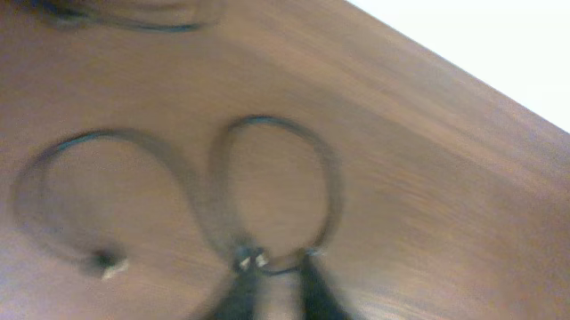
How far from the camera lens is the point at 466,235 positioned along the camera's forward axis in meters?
0.429

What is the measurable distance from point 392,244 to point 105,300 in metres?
0.336

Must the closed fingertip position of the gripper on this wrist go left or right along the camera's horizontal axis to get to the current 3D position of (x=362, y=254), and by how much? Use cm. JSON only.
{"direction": "right", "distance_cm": 9.9}

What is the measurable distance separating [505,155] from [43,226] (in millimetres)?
638

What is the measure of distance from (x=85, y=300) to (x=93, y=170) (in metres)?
0.125

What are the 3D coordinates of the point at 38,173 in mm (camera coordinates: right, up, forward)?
(-237, -13, 274)

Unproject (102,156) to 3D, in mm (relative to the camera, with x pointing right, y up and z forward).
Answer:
(-187, 5, 293)

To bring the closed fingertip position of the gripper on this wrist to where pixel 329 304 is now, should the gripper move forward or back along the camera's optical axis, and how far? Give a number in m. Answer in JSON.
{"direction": "back", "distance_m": 0.035}

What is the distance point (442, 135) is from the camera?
44.3cm

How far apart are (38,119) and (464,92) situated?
575 millimetres

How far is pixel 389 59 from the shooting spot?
0.433 m

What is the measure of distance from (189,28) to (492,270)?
1.792 feet

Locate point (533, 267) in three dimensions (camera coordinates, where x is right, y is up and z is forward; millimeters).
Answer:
(399, -172, 462)

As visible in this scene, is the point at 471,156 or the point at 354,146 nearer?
the point at 354,146

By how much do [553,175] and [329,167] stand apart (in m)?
0.446

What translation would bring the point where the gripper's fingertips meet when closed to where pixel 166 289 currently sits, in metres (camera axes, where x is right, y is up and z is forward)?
(-0.122, -0.098, 0.198)

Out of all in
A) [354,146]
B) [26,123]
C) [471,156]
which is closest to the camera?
[26,123]

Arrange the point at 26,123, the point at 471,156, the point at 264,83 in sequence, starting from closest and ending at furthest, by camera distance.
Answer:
1. the point at 26,123
2. the point at 264,83
3. the point at 471,156

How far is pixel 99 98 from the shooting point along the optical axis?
0.300 m

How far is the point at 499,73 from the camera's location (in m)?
0.465

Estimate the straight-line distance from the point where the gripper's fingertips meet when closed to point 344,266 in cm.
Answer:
29.1

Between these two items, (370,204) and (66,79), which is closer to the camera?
(66,79)

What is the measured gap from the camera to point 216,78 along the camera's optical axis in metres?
0.344

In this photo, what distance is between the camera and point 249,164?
341 mm

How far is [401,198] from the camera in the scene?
0.402 metres

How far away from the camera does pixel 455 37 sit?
1.408ft

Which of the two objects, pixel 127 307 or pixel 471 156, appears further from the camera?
pixel 471 156
